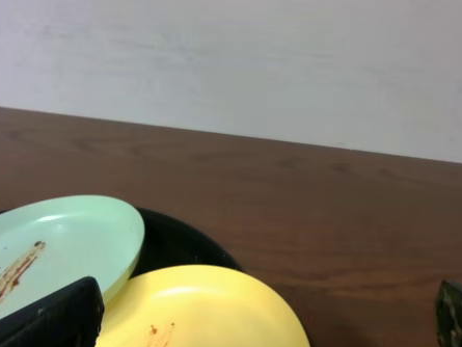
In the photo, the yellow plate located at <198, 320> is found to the left of the gripper.
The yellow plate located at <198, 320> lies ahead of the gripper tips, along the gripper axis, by 0.121 meters.
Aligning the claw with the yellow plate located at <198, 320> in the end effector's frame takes 0.051 meters left and 0.132 meters down.
